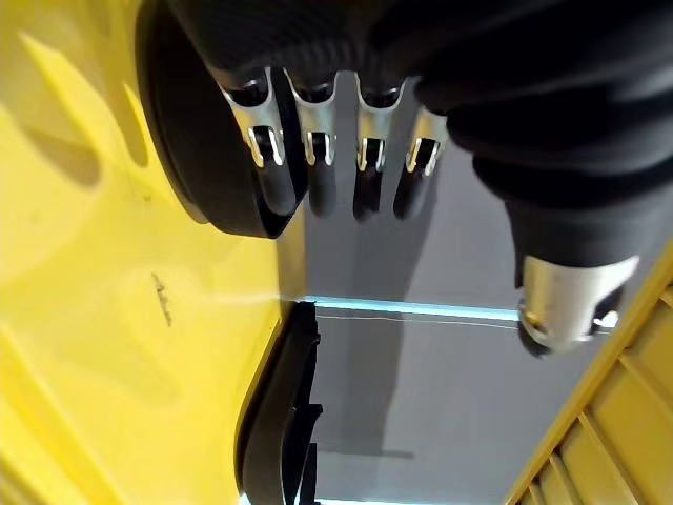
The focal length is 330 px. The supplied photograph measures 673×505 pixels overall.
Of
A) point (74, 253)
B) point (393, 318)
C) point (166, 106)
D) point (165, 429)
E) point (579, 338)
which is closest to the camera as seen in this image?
point (579, 338)

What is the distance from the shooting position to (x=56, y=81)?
0.379ft

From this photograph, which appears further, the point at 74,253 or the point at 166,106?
the point at 166,106

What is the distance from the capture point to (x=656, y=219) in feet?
0.218

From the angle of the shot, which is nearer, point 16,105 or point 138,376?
point 16,105

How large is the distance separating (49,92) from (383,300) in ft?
2.793

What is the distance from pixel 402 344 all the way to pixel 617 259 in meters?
0.967

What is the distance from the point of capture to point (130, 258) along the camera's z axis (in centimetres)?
16.5

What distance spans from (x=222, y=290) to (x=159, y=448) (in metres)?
0.111

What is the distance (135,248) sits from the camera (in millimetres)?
166

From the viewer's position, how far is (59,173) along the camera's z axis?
0.398 ft

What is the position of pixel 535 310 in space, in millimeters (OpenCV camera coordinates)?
(55, 11, 95)

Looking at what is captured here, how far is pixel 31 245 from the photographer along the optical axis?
11.4 centimetres

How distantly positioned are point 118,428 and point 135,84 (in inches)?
6.89

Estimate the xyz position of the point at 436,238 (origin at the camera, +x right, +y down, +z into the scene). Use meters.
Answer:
(0.232, -0.082, 0.821)

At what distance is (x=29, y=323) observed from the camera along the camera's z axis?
0.116 m

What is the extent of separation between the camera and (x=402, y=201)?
18.6 cm

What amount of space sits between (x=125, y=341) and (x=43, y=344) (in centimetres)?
4.5

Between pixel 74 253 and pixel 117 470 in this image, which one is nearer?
pixel 74 253

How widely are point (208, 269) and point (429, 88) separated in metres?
0.202

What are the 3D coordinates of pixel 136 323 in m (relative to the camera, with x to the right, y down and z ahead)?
(-0.108, 0.027, 0.173)

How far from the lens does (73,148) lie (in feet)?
0.414

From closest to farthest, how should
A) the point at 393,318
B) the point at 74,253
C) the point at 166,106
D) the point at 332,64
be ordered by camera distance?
the point at 332,64, the point at 74,253, the point at 166,106, the point at 393,318
